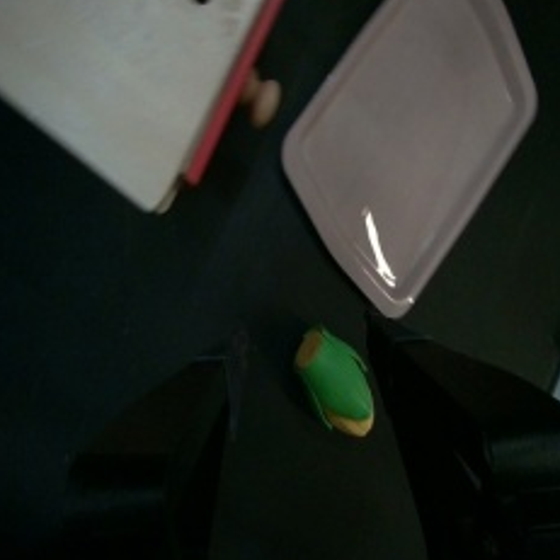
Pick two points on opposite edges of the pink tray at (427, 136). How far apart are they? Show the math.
Physical size ≈ 16.0 cm
Opposite edges: (331, 72), (492, 181)
Size in pixels = √((492 − 331)² + (181 − 72)²) = 194 px
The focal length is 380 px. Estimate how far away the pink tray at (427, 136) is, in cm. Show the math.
Distance = focal length × physical size ÷ size in pixels = 380 × 16.0 ÷ 194 = 31.3 cm
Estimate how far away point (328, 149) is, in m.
0.282
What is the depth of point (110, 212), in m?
0.248
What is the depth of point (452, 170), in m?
0.314
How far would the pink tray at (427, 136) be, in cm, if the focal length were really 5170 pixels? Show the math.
Distance = focal length × physical size ÷ size in pixels = 5170 × 16.0 ÷ 194 = 426.4 cm
